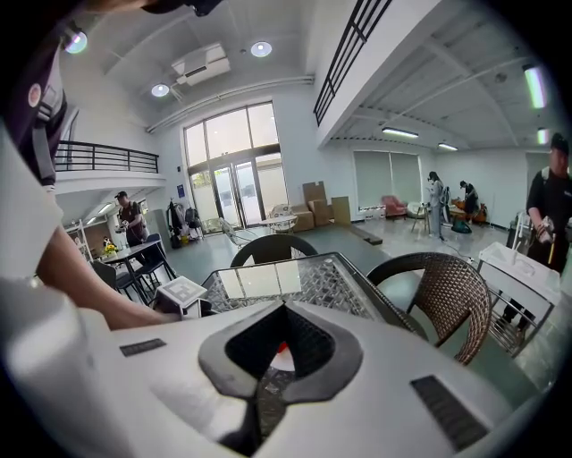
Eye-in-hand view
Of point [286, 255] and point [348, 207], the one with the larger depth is point [348, 207].
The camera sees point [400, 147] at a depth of three hundred thirty-four centimetres.
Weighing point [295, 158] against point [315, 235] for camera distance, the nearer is point [315, 235].
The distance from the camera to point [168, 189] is three hundred sixty-two centimetres.
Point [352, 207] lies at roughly three hundred ninety-six centimetres from the camera.
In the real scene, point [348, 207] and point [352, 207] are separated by twenty-three centimetres, point to point.
